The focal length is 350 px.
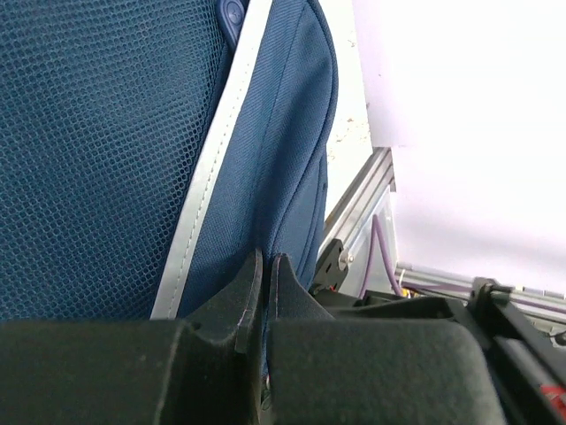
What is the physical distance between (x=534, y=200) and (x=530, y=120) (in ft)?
0.44

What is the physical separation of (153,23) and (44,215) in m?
0.07

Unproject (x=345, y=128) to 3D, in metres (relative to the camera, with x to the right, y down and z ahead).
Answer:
(0.077, -0.114, 0.448)

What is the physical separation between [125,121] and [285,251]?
8.4 centimetres

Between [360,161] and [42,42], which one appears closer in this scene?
[42,42]

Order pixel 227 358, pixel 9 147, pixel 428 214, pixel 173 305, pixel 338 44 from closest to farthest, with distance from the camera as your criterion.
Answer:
pixel 227 358
pixel 9 147
pixel 173 305
pixel 338 44
pixel 428 214

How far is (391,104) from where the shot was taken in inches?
20.27

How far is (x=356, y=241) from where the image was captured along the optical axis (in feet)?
1.74

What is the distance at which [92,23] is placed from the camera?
102mm

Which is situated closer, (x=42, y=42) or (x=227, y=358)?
(x=227, y=358)

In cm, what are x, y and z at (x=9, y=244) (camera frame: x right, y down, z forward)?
(-7.9, 0.8, 9.8)

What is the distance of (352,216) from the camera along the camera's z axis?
507 mm

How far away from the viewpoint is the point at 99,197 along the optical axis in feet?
0.35

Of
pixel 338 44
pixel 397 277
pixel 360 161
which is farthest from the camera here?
pixel 397 277

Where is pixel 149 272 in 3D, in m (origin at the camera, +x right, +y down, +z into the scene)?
(-0.048, 0.019, 0.120)

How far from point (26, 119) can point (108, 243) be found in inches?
1.63

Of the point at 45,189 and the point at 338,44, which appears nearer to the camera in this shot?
the point at 45,189

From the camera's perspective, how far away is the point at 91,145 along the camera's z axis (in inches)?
4.12

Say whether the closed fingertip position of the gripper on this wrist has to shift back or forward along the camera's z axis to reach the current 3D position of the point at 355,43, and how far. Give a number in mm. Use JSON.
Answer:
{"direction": "forward", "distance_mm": 286}

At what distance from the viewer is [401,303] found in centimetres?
20.8

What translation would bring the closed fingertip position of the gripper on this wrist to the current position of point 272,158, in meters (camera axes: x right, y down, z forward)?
(0.001, -0.044, 0.001)

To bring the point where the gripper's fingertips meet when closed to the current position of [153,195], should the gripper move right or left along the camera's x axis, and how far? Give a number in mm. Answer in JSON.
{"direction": "left", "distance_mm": 39}

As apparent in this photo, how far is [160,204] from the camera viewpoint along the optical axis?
120 mm

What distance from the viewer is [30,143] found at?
96 millimetres

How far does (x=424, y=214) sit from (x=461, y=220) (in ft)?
0.20

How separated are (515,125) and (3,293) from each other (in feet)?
1.75

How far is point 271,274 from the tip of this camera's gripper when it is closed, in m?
0.02
